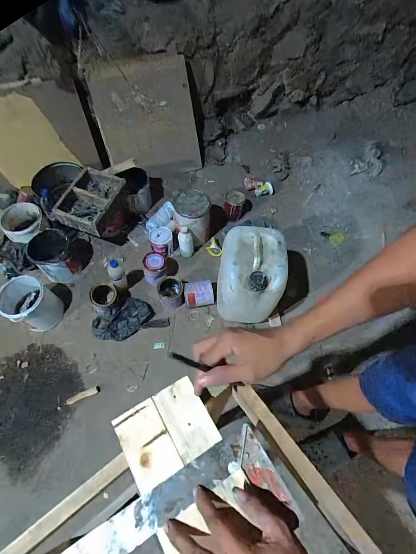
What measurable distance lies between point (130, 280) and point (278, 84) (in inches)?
61.19

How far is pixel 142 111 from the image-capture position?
1.683m

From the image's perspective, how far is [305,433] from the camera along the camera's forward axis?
3.606ft

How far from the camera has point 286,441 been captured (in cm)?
45.0

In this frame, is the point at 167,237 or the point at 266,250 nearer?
the point at 266,250

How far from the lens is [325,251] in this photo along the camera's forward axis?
158.1 centimetres

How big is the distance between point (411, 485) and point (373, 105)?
2.399 m

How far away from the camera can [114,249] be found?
154.8 cm

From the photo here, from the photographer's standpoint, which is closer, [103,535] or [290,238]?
[103,535]

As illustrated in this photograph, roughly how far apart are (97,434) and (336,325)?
1064 mm

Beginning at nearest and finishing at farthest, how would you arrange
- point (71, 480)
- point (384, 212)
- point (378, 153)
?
point (71, 480) → point (384, 212) → point (378, 153)

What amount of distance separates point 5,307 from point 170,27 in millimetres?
1685

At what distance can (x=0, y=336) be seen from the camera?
1325 mm

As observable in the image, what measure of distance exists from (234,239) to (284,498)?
0.859m

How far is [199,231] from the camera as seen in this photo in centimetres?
144.0

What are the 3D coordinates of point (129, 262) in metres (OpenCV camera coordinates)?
(-0.404, -0.075, 1.499)

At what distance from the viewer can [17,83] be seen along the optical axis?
5.057ft

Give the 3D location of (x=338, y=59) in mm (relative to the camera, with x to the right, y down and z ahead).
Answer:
(826, -1382, 1854)

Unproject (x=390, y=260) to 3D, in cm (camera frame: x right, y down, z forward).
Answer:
(22.9, -2.1, 37.0)

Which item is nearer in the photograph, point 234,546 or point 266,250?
point 234,546

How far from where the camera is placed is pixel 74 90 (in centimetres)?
153.4

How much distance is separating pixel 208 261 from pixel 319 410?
837mm

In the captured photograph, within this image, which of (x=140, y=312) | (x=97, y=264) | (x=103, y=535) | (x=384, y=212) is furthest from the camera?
(x=384, y=212)
